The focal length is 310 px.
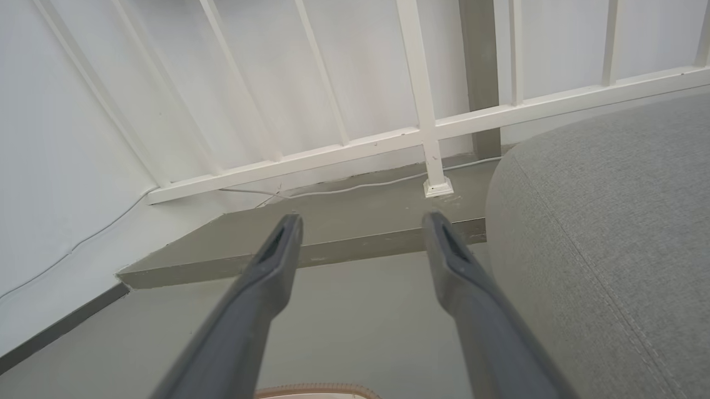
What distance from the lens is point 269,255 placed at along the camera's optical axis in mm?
88

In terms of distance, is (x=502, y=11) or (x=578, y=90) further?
(x=502, y=11)

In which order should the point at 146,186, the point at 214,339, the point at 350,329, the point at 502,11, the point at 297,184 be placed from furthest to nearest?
the point at 297,184 → the point at 146,186 → the point at 502,11 → the point at 350,329 → the point at 214,339

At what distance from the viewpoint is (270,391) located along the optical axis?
1.350ft

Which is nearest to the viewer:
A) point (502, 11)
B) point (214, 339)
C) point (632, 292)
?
point (214, 339)

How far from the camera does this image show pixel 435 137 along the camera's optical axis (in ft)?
2.352

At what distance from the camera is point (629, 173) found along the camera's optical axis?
10.77 inches

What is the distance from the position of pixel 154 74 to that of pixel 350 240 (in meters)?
0.622

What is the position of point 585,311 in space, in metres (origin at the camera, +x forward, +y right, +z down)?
(0.228, 0.174, 0.085)

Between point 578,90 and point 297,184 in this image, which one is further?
point 297,184

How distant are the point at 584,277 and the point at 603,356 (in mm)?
59

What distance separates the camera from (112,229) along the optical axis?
2.886ft

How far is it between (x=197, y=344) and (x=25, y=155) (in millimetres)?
1030

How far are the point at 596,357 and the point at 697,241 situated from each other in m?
0.105

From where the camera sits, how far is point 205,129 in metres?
0.979

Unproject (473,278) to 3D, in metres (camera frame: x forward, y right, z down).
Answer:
(0.078, 0.030, 0.020)

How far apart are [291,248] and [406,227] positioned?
64.1 centimetres

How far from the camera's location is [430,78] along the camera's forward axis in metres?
0.885

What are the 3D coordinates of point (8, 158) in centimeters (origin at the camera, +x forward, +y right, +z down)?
(69.8, -84.4, -9.9)

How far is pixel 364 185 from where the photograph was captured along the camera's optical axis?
91.6 centimetres

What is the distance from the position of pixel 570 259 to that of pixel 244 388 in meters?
0.283

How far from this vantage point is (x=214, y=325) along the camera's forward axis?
0.221 ft

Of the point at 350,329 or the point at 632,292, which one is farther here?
the point at 350,329
